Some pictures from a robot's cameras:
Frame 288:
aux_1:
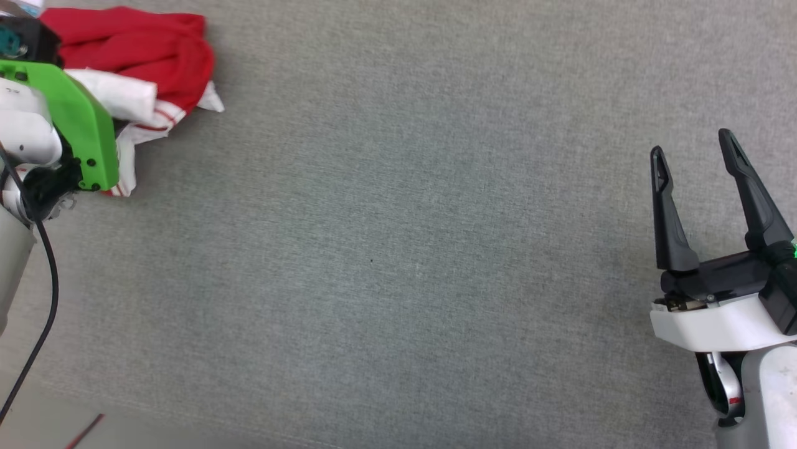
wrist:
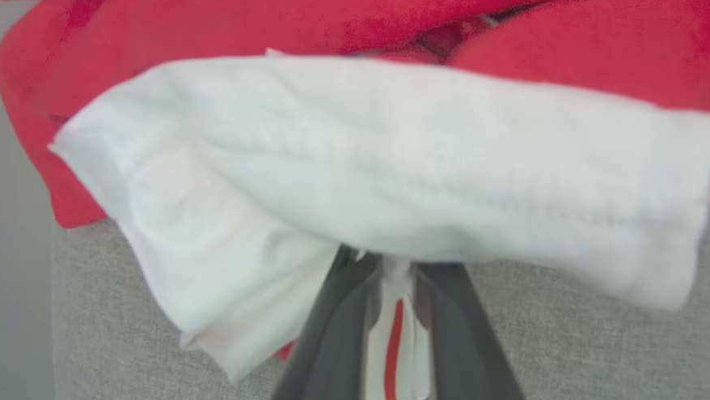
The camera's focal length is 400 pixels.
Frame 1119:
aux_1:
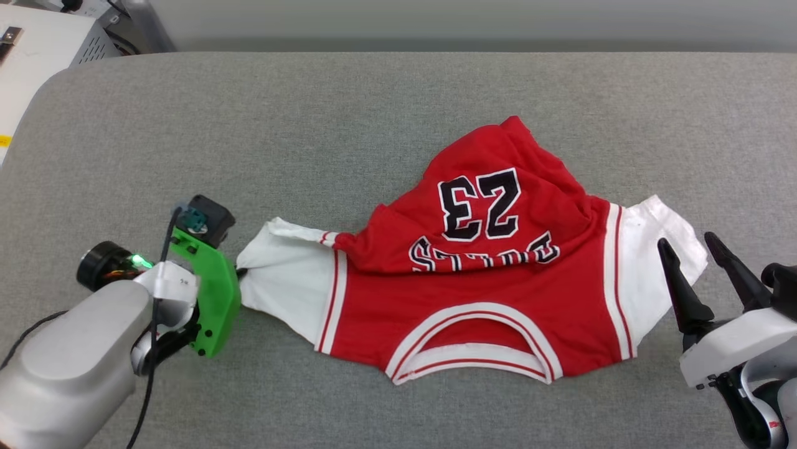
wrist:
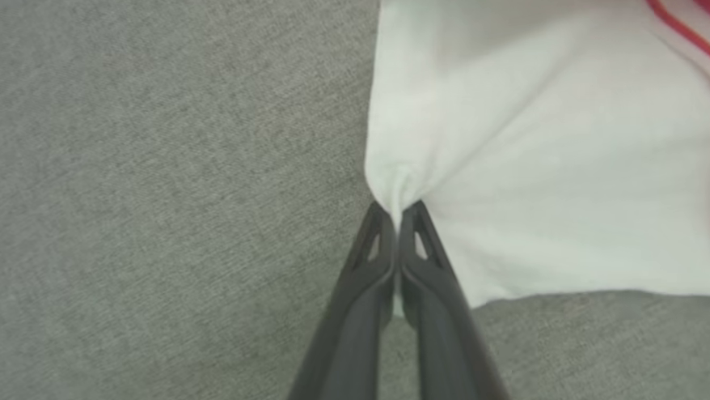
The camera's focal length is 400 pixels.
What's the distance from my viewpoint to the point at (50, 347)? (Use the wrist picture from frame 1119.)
roughly 14.7 centimeters
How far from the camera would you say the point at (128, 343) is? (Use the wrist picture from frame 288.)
roughly 16.5 centimeters
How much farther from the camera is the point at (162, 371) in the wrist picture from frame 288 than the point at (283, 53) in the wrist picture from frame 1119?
2.8 centimeters
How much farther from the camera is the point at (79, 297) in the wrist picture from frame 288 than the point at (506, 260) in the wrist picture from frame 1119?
5.2 centimeters
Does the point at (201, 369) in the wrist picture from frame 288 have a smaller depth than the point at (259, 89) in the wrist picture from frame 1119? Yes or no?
no
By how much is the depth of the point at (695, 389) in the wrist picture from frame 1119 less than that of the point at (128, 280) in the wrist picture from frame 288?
4.1 centimeters
